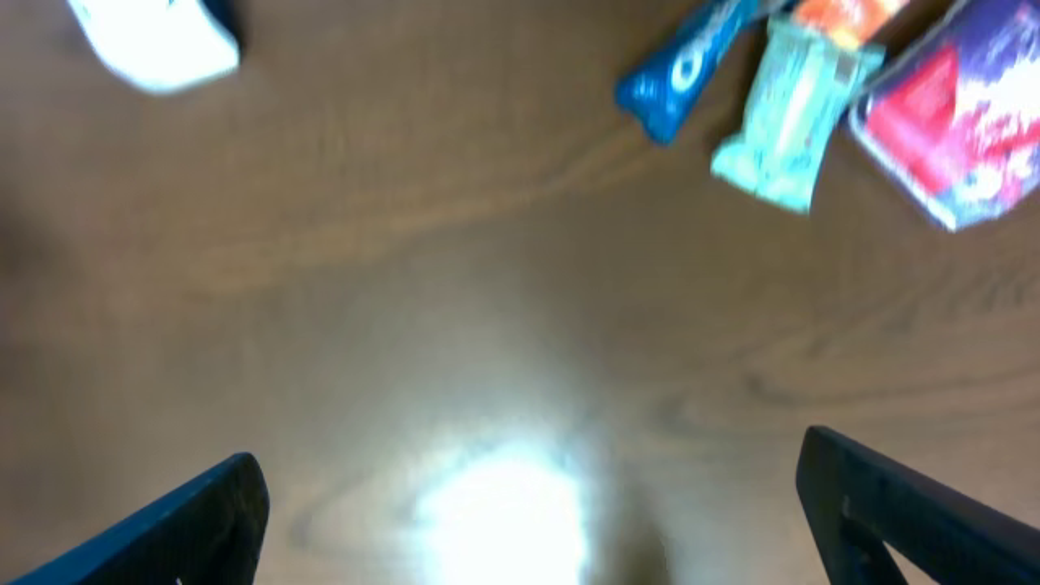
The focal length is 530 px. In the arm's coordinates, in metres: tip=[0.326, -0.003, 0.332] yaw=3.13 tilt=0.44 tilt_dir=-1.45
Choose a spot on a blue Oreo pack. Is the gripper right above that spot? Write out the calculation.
Blue Oreo pack: at (658, 90)
Spot straight below the gripper: (544, 337)
Gap right in the picture ≈ 0.086 m
Gap up in the picture ≈ 0.188 m
Picture right, in the arm's axes = (cos(yaw), sin(yaw)) = (cos(3.13), sin(3.13)) = (-1.000, 0.012)
Picture up, in the arm's axes = (-sin(yaw), cos(yaw)) = (-0.012, -1.000)
Move = gap right · picture right + gap up · picture up = 0.086 · (-1.000, 0.012) + 0.188 · (-0.012, -1.000) = (-0.088, -0.187) m
New position = tip + move = (0.326, -0.003) + (-0.088, -0.187) = (0.238, -0.190) m
Length of the move = √((-0.088)² + (-0.187)²) = 0.207 m
Lined up (within 0.02 m)? 0.207 ≥ 0.02, so no
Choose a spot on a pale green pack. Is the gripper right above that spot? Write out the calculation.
Pale green pack: at (767, 160)
Spot straight below the gripper: (544, 337)
Gap right in the picture ≈ 0.167 m
Gap up in the picture ≈ 0.137 m
Picture right, in the arm's axes = (cos(yaw), sin(yaw)) = (cos(3.13), sin(3.13)) = (-1.000, 0.012)
Picture up, in the arm's axes = (-sin(yaw), cos(yaw)) = (-0.012, -1.000)
Move = gap right · picture right + gap up · picture up = 0.167 · (-1.000, 0.012) + 0.137 · (-0.012, -1.000) = (-0.169, -0.135) m
New position = tip + move = (0.326, -0.003) + (-0.169, -0.135) = (0.157, -0.138) m
Length of the move = √((-0.169)² + (-0.135)²) = 0.216 m
Lined up (within 0.02 m)? 0.216 ≥ 0.02, so no
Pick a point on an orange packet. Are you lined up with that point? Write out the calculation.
Orange packet: at (847, 31)
Spot straight below the gripper: (544, 337)
Gap right in the picture ≈ 0.224 m
Gap up in the picture ≈ 0.231 m
Picture right, in the arm's axes = (cos(yaw), sin(yaw)) = (cos(3.13), sin(3.13)) = (-1.000, 0.012)
Picture up, in the arm's axes = (-sin(yaw), cos(yaw)) = (-0.012, -1.000)
Move = gap right · picture right + gap up · picture up = 0.224 · (-1.000, 0.012) + 0.231 · (-0.012, -1.000) = (-0.227, -0.228) m
New position = tip + move = (0.326, -0.003) + (-0.227, -0.228) = (0.099, -0.231) m
Length of the move = √((-0.227)² + (-0.228)²) = 0.322 m
Lined up (within 0.02 m)? 0.322 ≥ 0.02, so no
